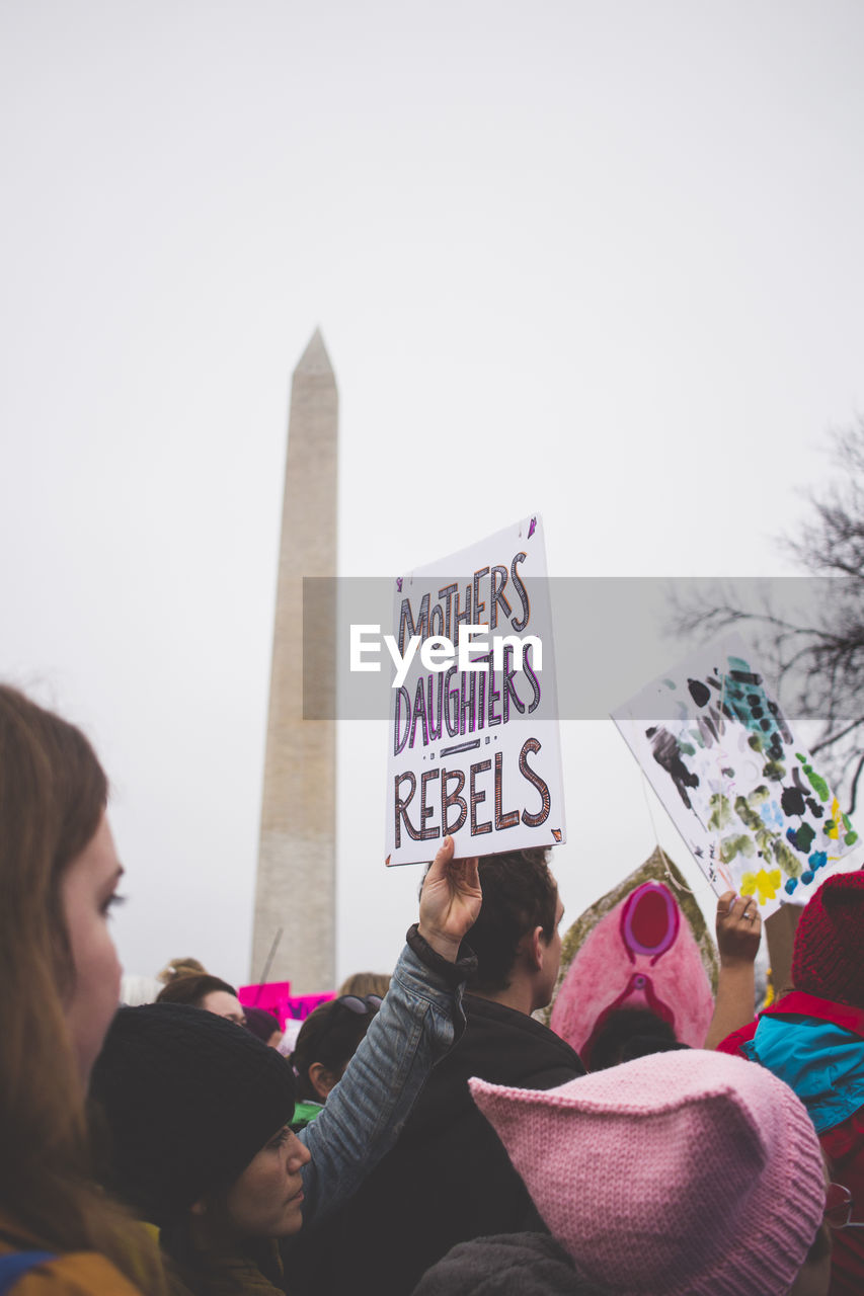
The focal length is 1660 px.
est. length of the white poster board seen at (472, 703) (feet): 2
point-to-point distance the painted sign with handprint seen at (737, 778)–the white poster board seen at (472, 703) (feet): 4
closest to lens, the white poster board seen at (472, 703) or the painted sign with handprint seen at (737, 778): white poster board
